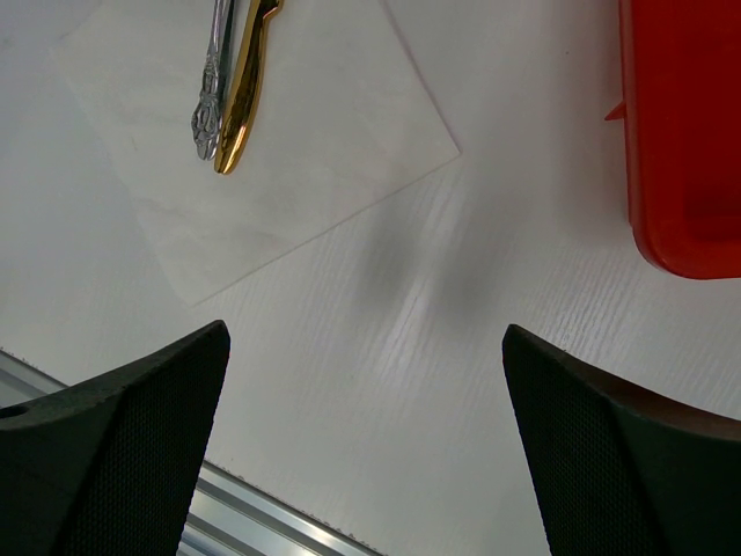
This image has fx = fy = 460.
Q1. Along the direction of approach, how far does the ornate silver handle located at column 206, row 116 lie ahead of the tips?
A: 11 in
B: 7 in
C: 19 in
A1. B: 7 in

Q2. How far must the arm move sideways so the gripper is aligned with the golden handle located at column 243, row 101?
A: right 3 in
B: left 3 in
A2. B: left 3 in

Q3. Question for the scene: gripper goes 14 in ahead in its facing direction — is the golden handle located at column 243, row 101 still beyond it?
A: Yes
B: No
A3. B: No

Q4. fingertips to the white paper napkin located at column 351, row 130, forward component along the tool axis only?
A: 10 in
B: 17 in
C: 6 in
D: 29 in
A4. C: 6 in

Q5. Would lining up on the white paper napkin mean heading right?
A: Yes
B: No
A5. B: No

Q6. How far is the ornate silver handle located at column 206, row 116 displaced sideways from the gripper fingers?
A: right 4 in
B: left 4 in
A6. B: left 4 in

